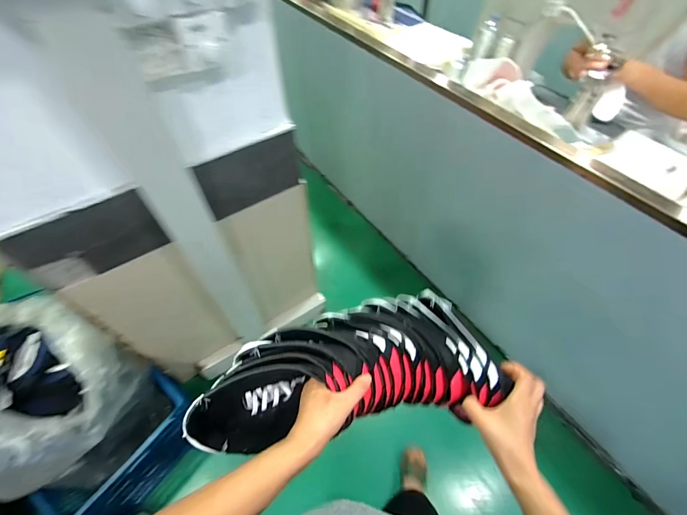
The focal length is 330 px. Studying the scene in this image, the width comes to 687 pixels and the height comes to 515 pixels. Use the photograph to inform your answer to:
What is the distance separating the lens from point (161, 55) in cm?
58.1

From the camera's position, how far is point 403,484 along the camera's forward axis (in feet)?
3.783

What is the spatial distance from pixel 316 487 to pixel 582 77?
5.840 feet

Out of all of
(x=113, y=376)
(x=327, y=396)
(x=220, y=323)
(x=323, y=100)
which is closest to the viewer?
(x=327, y=396)

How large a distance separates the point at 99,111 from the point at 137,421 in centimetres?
106.0

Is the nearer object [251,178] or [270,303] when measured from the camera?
[251,178]

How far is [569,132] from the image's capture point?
914 mm

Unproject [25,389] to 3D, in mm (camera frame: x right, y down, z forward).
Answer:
(-858, 356, 884)

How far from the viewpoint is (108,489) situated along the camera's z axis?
0.957m

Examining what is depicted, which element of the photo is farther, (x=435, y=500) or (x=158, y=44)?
(x=435, y=500)

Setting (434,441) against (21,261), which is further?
(434,441)

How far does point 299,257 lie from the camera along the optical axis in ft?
4.186

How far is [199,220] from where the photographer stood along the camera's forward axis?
2.618 feet

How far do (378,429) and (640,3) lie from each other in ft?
5.071

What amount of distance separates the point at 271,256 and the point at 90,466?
860mm

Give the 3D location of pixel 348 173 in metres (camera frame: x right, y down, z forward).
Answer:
(0.028, -0.470, 1.827)

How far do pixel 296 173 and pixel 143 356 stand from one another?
775mm

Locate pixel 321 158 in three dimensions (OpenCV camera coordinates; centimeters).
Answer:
(-13.1, -59.0, 195.9)

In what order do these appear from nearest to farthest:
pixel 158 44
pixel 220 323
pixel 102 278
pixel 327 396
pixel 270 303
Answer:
pixel 327 396 < pixel 158 44 < pixel 102 278 < pixel 220 323 < pixel 270 303

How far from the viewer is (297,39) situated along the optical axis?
153.6 centimetres

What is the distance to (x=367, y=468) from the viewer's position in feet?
4.178

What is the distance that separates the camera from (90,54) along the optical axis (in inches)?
20.62

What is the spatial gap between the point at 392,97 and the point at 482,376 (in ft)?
3.724
